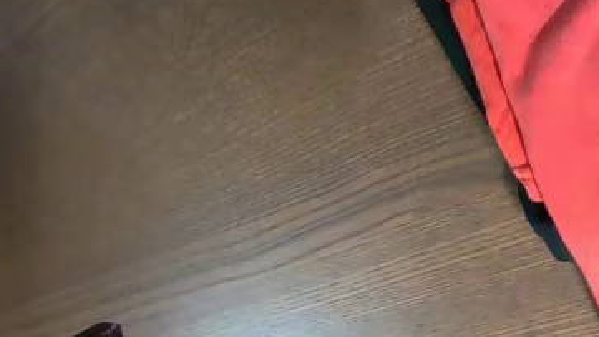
Which is closer to where the photo was taken from, the spot at 536,239 or the spot at 233,185? Tell me briefly.
Answer: It looks like the spot at 536,239 is nearer.
Which is closer to where the photo was taken from, the spot at 259,122 or the spot at 251,321? Tell me briefly.
Answer: It looks like the spot at 259,122 is nearer.
Which is closer to where the photo was taken from, the spot at 261,40 or the spot at 491,143? Tell me briefly.
Answer: It looks like the spot at 491,143 is nearer.
